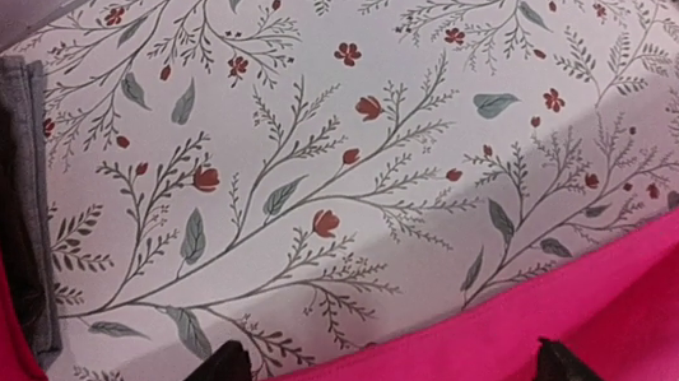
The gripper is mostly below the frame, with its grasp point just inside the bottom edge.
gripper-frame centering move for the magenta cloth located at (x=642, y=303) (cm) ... 16.0 to the right / 10.5 down
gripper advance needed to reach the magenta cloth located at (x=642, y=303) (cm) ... 10.5
